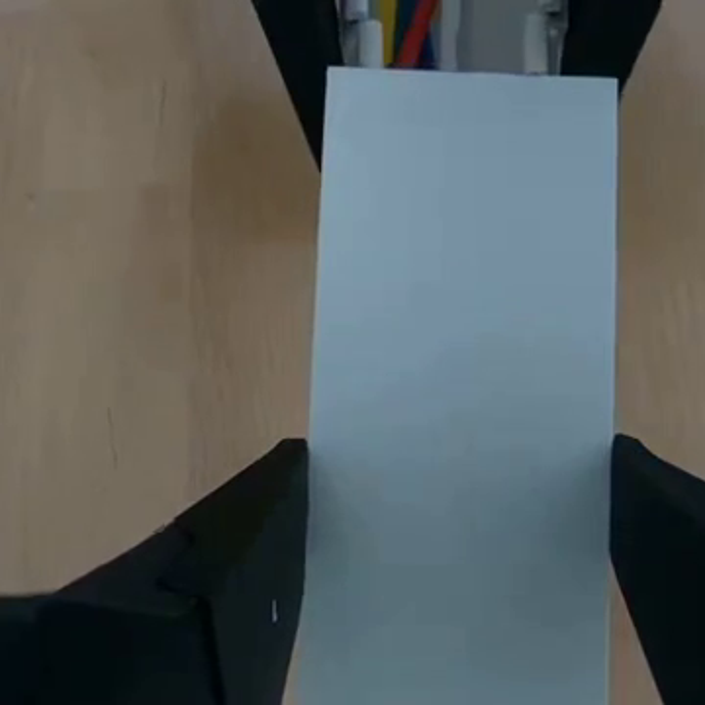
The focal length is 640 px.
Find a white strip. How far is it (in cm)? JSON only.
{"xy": [465, 392], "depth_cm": 10.2}
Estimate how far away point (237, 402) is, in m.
0.156
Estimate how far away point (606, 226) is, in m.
0.105
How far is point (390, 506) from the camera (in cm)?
10.1
